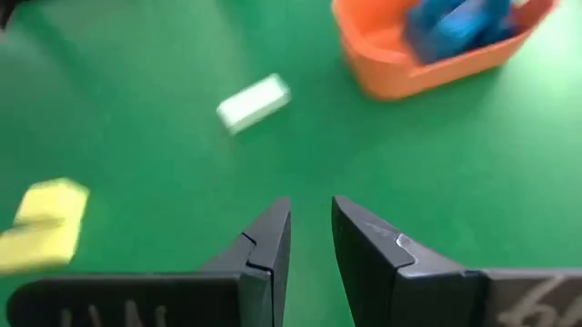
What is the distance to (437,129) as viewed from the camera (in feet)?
0.776

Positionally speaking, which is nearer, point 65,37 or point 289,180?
point 289,180

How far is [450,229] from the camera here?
198 mm

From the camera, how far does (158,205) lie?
247 millimetres

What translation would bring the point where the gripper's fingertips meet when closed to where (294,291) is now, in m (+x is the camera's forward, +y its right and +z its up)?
(0.087, -0.007, -0.067)

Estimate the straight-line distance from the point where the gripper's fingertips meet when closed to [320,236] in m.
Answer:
0.108

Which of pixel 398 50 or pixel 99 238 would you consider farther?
pixel 398 50

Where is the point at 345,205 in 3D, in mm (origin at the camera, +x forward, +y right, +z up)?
(97, 18, -14)

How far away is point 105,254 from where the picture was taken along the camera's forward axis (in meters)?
0.232

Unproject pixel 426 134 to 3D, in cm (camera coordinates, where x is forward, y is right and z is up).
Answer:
(23.6, 11.0, 2.2)

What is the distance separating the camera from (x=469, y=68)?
23.7 cm

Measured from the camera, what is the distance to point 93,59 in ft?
1.218

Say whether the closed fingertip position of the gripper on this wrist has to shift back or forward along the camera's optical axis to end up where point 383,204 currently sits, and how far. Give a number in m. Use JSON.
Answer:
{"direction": "forward", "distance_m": 0.105}

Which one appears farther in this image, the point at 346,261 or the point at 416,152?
the point at 416,152

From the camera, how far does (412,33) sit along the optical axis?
0.889ft

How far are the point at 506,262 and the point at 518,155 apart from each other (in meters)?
0.081

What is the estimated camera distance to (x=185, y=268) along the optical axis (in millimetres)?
216

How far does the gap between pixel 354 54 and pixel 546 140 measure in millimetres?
157

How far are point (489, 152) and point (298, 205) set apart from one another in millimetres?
149

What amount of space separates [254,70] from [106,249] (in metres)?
0.211

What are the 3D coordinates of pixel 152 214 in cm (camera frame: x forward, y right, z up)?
(24.3, -11.3, -4.4)

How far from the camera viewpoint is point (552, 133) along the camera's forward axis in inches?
8.61

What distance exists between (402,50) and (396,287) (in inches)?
10.70

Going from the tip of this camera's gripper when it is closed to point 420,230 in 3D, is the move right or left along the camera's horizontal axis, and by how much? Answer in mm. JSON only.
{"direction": "right", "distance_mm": 79}

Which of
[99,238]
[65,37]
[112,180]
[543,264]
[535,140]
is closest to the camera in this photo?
[543,264]

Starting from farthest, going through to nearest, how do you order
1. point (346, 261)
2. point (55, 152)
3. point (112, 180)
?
point (55, 152) → point (112, 180) → point (346, 261)

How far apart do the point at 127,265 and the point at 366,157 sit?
20.3cm
